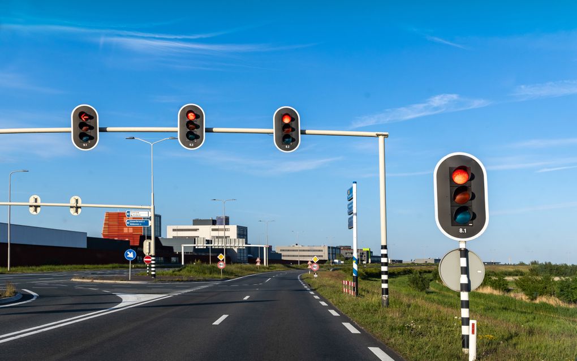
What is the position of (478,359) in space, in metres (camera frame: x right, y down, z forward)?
(2.69, 2.53, 7.46)

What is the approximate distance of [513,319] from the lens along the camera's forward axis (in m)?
22.1

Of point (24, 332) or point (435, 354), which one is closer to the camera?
point (435, 354)

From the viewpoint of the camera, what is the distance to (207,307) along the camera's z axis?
16969mm

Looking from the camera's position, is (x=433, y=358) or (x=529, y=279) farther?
(x=529, y=279)

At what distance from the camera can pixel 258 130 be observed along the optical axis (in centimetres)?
1480

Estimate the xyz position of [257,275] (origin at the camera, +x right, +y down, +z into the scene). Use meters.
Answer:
(-3.35, 10.37, 57.44)

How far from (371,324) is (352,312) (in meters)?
3.08

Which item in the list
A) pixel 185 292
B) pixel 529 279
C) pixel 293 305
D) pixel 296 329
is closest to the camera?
pixel 296 329

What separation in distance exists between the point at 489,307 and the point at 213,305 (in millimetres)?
21809

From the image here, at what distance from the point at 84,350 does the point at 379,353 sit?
15.7 feet

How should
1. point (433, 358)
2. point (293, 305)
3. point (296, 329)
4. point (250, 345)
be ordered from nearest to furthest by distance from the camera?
point (433, 358) → point (250, 345) → point (296, 329) → point (293, 305)

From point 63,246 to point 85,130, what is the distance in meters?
69.9

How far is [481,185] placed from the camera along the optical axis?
7.86 m

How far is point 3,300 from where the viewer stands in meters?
19.3

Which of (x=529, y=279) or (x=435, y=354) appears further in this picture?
(x=529, y=279)

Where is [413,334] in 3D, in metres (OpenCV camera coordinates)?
(2.37, 2.93, 10.03)

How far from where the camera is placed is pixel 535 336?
10.4 metres

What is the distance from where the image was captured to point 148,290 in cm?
2680

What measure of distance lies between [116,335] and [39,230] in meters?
69.0

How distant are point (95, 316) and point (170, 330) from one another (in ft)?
12.7

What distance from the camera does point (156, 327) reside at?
38.0 feet

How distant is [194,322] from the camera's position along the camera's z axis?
1265 centimetres
